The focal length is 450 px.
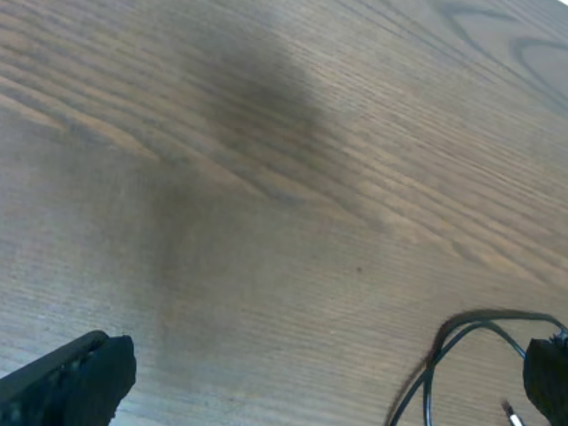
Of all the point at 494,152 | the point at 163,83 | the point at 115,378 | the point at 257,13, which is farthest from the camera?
the point at 494,152

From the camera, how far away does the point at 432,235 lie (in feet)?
1.189

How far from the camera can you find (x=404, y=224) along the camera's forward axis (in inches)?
14.06

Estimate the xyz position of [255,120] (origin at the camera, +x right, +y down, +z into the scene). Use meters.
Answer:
(-0.020, -0.070, 0.342)

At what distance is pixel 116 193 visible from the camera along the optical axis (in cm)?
30.3

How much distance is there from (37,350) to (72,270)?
1.85 inches

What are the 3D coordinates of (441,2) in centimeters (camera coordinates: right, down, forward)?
(15.9, -21.3, 43.0)

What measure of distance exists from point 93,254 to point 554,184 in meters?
0.409

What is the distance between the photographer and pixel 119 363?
0.306 feet

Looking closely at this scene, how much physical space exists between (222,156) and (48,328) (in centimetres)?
15.1

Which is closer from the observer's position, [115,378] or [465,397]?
[115,378]

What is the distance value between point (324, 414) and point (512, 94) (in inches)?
13.78

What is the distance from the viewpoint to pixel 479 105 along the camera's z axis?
0.412 metres

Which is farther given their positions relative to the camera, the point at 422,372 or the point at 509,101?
the point at 509,101

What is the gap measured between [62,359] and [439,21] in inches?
17.56

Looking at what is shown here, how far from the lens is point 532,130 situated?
42.5 cm

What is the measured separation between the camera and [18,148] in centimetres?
29.3

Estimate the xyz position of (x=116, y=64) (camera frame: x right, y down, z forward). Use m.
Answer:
(-0.116, -0.104, 0.323)

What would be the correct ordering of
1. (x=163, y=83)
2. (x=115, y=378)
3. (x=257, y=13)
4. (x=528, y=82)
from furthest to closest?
(x=528, y=82), (x=257, y=13), (x=163, y=83), (x=115, y=378)

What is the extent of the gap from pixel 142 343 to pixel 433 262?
22.3cm

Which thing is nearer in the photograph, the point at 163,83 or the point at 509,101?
the point at 163,83

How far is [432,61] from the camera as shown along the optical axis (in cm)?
40.8

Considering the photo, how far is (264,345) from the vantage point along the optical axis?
1.001 ft
